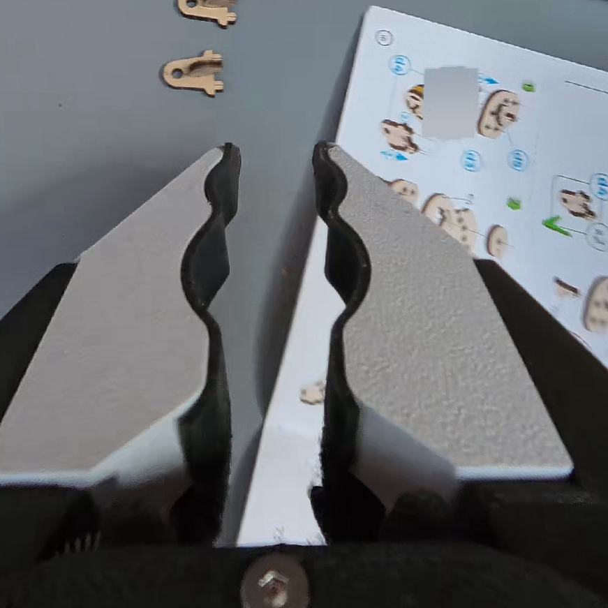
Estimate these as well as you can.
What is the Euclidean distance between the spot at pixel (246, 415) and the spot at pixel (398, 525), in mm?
Best guess: 132 mm.

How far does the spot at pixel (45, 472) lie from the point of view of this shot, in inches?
It's about 2.7 in away.

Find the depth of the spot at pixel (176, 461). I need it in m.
0.075 m or so.

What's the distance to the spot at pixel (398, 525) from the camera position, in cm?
I'd say 6.4 cm.

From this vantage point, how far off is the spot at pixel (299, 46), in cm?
Estimated at 19.0 cm.

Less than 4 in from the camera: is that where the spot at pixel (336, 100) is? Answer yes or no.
No.

